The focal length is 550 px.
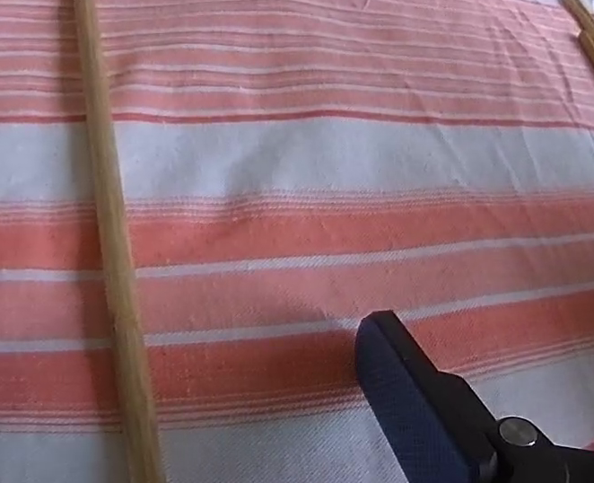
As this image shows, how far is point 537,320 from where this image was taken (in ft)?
0.480

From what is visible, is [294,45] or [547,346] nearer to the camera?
[547,346]

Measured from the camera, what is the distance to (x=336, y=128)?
0.532 ft

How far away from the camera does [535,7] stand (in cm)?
24.4

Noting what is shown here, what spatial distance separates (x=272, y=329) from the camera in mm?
126

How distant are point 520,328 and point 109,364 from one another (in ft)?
0.349

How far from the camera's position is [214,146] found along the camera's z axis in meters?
0.147

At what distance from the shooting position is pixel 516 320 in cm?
14.4

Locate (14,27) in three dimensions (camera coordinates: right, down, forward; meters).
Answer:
(-0.088, -0.068, 0.150)

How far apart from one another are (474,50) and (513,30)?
37mm

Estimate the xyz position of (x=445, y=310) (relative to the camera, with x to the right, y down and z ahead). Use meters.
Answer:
(0.039, 0.018, 0.140)

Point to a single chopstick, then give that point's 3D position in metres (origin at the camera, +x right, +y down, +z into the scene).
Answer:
[118,244], at (-0.041, 0.001, 0.125)

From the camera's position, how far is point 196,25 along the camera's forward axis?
0.557ft

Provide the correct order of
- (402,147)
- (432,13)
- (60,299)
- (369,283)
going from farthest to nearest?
(432,13) → (402,147) → (369,283) → (60,299)

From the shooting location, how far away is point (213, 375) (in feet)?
0.383

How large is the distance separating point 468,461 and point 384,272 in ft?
0.224

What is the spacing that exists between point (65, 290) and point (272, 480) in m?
0.062

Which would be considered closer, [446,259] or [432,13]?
[446,259]
